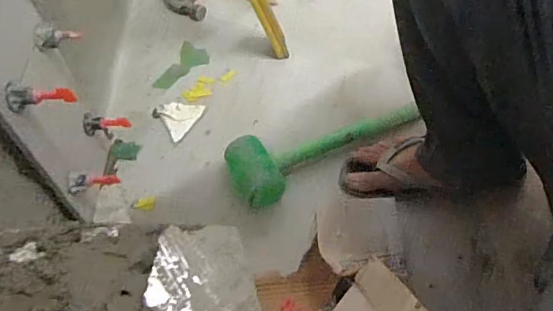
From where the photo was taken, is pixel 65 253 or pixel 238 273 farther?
pixel 238 273

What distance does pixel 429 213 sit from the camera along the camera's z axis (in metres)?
0.67

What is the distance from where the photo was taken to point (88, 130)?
2.312 feet

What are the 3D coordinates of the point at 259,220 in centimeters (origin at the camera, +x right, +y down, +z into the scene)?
(-2.3, 9.6, 69.8)

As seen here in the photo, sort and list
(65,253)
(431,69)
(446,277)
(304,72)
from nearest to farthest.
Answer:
(65,253) → (431,69) → (446,277) → (304,72)

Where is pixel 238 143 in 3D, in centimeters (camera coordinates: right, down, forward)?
(-5.3, -1.7, 70.2)

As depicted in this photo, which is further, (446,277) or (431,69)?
(446,277)

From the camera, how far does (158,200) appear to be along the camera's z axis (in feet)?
2.37

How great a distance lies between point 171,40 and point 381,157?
0.48 meters

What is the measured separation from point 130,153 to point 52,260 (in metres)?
0.60

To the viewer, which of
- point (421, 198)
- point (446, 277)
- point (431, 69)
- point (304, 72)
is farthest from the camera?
point (304, 72)

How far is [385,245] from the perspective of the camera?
57.1cm

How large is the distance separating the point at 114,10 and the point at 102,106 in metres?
0.26

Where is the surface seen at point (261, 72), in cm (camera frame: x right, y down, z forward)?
(-2.6, -15.5, 88.8)

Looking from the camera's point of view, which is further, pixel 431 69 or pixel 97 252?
pixel 431 69

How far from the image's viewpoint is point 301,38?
3.136 ft

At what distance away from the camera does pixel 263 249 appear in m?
0.66

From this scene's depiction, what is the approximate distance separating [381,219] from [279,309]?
17.0cm

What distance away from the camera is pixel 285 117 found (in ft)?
2.67

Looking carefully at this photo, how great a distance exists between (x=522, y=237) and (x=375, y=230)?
23.4 cm

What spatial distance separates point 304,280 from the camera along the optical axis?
607mm

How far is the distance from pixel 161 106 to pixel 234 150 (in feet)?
0.65

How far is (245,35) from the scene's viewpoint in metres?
0.97
